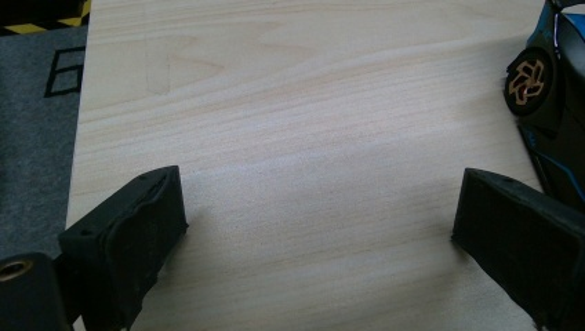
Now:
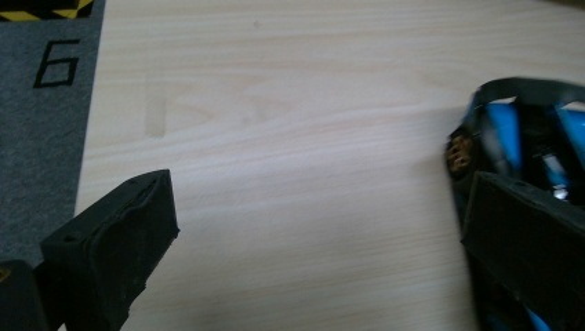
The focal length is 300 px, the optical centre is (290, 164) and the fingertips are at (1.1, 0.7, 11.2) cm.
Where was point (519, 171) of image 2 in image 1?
out of view
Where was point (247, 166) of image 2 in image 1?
[269, 117]
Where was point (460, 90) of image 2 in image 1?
[511, 20]
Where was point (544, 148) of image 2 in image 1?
out of view
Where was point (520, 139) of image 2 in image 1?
out of view
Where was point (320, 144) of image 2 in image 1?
[353, 88]
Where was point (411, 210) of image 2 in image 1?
[472, 155]
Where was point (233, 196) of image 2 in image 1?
[257, 151]
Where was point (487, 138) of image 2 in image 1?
[568, 52]
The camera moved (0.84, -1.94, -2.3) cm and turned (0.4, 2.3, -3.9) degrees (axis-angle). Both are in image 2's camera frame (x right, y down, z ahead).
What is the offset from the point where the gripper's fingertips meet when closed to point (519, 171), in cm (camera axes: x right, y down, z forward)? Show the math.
Match in image 1: out of view, so can't triangulate
Estimated depth ≈ 10.7 cm
Right of the camera = (x − centre x) × depth ÷ focal length = (519 − 290) × 10.7 ÷ 300 = 8.2 cm
Down from the camera = (y − centre y) × depth ÷ focal length = (171 − 164) × 10.7 ÷ 300 = 0.2 cm
From the fingertips = (right, down, depth) − fingertips = (8.2, 0.2, 10.7) − (1.1, 0.7, 11.2) = (7.1, -0.5, -0.5) cm
If I closed now, would that point be between the fingertips? no
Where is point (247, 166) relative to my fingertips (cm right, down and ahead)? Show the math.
Match in image 1: (269, 117)
Lens distortion: small
With the camera's turn undone = (269, 117) rotated by (-0.4, -2.3, 3.9) degrees = (260, 117)
Parallax in y = 117 − 166 = -49 px
Pixels from centre = 117 − 164 = -47 px
Depth = (focal length × move down − pixels from centre × move ahead) ÷ parallax = (300 × (-1.94) − (-47) × (-2.3)) ÷ (-49) = (-582 − 108.1) ÷ (-49) = -690.1 ÷ (-49) = 14.1 cm
Right of the camera = (x − centre x) × depth ÷ focal length = (247 − 290) × 14.1 ÷ 300 = -2.0 cm
Down from the camera = (y − centre y) × depth ÷ focal length = (166 − 164) × 14.1 ÷ 300 = 0.1 cm
From the fingertips = (right, down, depth) − fingertips = (-2.0, 0.1, 14.1) − (1.1, 0.7, 11.2) = (-3.1, -0.6, 2.9) cm
If I closed now, would that point be between the fingertips? no
